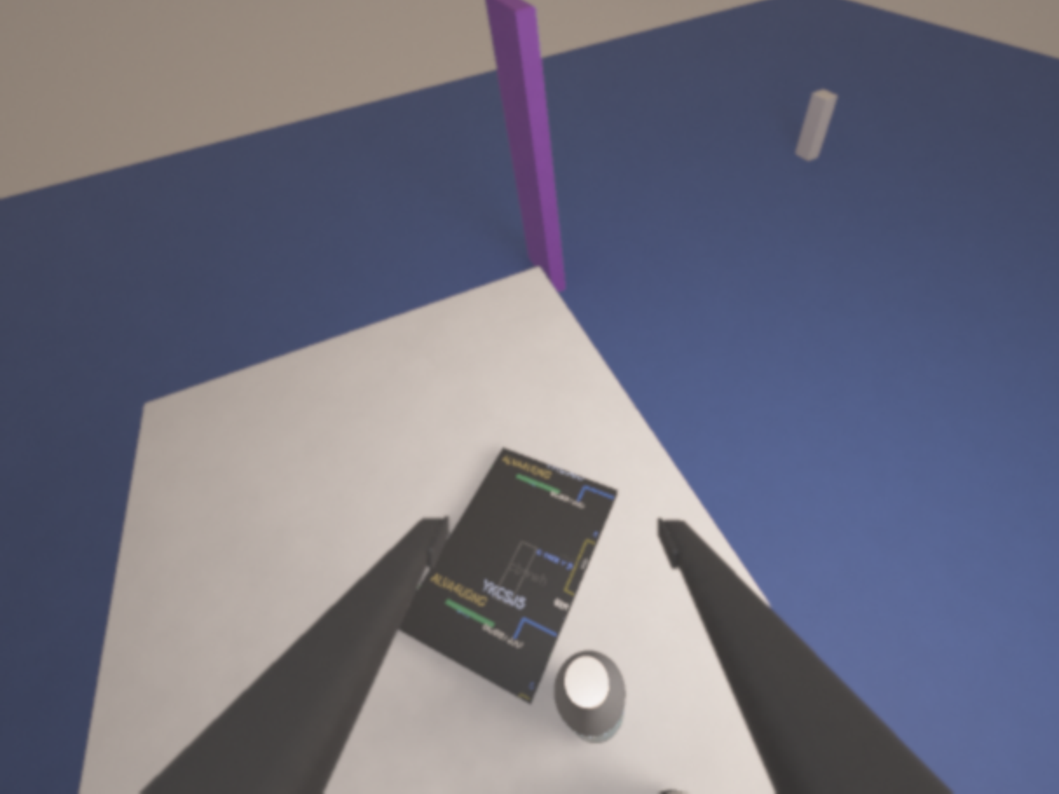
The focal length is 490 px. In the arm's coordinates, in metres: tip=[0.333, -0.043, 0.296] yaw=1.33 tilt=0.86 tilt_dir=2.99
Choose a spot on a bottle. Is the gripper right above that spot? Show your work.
Bottle: at (590, 695)
Where the gripper would land, going straight down: (589, 669)
Gap right in the image ≈ 0.000 m
Gap up in the image ≈ -0.016 m
Image right, in the arm's axes = (cos(yaw), sin(yaw)) = (cos(1.33), sin(1.33)) = (0.238, 0.971)
Image up, in the arm's axes = (-sin(yaw), cos(yaw)) = (-0.971, 0.238)
Move = gap right × image right + gap up × image up = 0.000 × (0.238, 0.971) + (-0.016) × (-0.971, 0.238) = (0.016, -0.004) m
Goal = tip + move = (0.333, -0.043) + (0.016, -0.004) = (0.349, -0.047) m
Distance to move = √(0.016² + (-0.004)²) = 0.016 m
Lined up (within 0.02 m)? 0.016 < 0.02, so yes
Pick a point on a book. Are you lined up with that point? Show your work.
Book: at (512, 571)
Where the gripper would land, going straight down: (589, 669)
Gap right in the image ≈ -0.089 m
Gap up in the image ≈ 0.117 m
Image right, in the arm's axes = (cos(yaw), sin(yaw)) = (cos(1.33), sin(1.33)) = (0.238, 0.971)
Image up, in the arm's axes = (-sin(yaw), cos(yaw)) = (-0.971, 0.238)
Move = gap right × image right + gap up × image up = -0.089 × (0.238, 0.971) + 0.117 × (-0.971, 0.238) = (-0.135, -0.059) m
Goal = tip + move = (0.333, -0.043) + (-0.135, -0.059) = (0.198, -0.102) m
Distance to move = √((-0.135)² + (-0.059)²) = 0.147 m
Lined up (within 0.02 m)? 0.147 ≥ 0.02, so no
